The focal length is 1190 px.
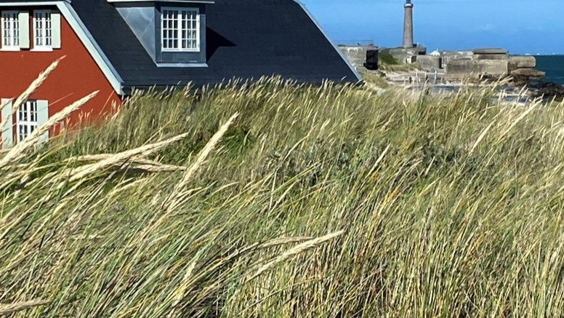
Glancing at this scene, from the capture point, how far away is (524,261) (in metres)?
4.04

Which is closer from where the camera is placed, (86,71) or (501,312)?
(501,312)

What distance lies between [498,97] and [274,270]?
9.06 meters

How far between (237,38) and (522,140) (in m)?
21.8

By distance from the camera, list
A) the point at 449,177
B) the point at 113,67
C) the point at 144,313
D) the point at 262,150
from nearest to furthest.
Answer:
the point at 144,313 → the point at 449,177 → the point at 262,150 → the point at 113,67

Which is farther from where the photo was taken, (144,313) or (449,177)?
(449,177)

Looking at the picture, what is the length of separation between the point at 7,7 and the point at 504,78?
58.7 ft

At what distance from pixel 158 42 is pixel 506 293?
24291 millimetres

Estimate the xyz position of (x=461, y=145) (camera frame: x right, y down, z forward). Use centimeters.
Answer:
(118, -9, 782)

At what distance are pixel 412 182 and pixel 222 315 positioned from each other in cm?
209

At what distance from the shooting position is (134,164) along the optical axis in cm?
293

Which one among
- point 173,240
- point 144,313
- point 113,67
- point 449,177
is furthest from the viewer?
point 113,67

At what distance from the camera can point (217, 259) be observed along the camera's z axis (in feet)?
11.6

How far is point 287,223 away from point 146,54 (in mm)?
23490

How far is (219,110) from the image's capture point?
11.1 metres

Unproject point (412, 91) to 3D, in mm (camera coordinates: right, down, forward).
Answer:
(1512, -778, 13879)

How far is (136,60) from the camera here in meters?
27.3

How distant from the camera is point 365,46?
2997 inches

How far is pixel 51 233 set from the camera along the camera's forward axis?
3.19 m

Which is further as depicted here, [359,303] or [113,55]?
[113,55]

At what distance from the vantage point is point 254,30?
3084cm

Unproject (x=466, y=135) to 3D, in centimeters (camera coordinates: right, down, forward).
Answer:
(138, -17, 890)

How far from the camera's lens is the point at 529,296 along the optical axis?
366 centimetres
